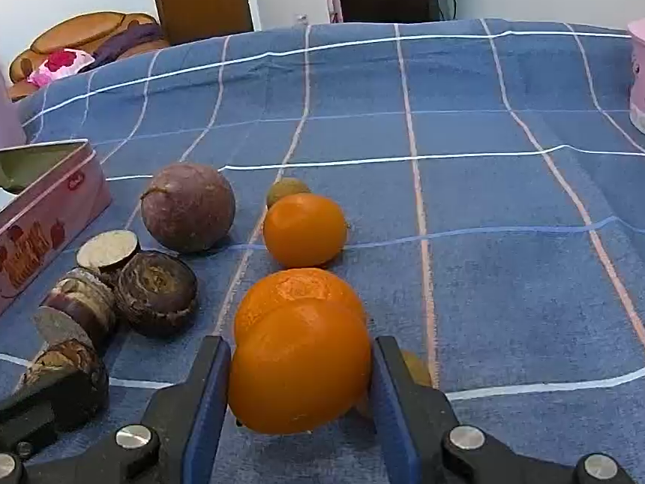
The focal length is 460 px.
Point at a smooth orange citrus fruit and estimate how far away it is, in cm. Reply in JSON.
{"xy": [304, 364], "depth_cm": 10.6}
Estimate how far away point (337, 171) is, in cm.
29.5
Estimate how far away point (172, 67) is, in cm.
46.1
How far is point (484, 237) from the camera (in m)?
0.211
